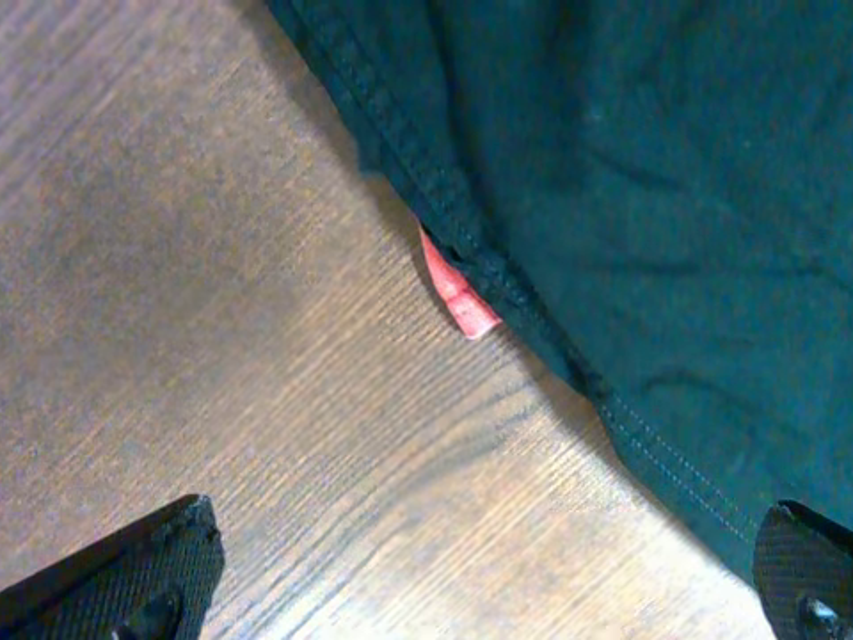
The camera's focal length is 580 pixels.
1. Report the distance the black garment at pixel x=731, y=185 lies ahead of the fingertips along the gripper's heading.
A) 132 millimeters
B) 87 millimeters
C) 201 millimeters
A
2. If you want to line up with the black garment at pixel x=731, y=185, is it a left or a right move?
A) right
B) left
A
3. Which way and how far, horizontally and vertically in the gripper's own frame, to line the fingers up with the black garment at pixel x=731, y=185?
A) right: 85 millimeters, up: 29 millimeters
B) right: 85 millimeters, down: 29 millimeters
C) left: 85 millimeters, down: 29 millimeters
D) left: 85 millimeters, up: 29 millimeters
A
